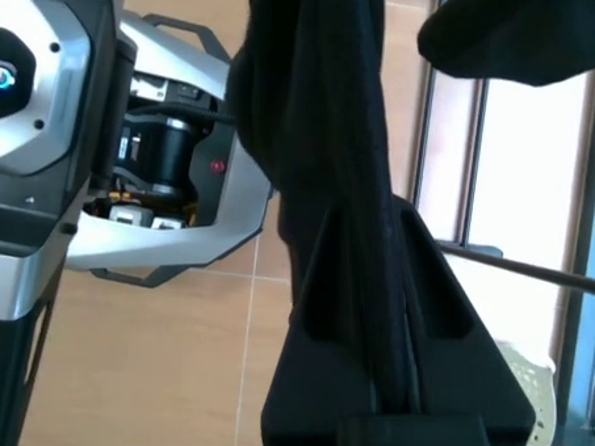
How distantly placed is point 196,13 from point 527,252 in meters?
1.153

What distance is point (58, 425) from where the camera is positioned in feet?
4.185

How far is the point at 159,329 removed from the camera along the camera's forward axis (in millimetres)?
1249

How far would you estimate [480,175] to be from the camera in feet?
3.871

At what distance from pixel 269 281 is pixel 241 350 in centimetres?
22.2

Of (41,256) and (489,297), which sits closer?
(41,256)

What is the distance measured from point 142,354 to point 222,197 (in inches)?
23.47

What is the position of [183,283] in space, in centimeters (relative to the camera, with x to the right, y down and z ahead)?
(-31.7, 17.4, 123.6)

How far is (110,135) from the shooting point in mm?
464

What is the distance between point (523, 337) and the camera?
120.7cm

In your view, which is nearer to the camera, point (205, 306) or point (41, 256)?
point (41, 256)

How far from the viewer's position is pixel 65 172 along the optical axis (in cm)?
36.7

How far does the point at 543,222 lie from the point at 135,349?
1.246 m

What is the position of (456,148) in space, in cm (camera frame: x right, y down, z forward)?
(46.2, -21.4, 117.8)

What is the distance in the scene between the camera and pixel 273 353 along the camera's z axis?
1246mm

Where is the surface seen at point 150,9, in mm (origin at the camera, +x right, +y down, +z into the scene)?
(-383, -564, 1154)

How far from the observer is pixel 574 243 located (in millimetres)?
1185

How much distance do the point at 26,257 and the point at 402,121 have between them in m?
1.034

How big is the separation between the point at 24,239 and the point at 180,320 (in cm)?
94.0

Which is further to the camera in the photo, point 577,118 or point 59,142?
point 577,118

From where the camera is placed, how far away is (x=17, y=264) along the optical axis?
13.22 inches
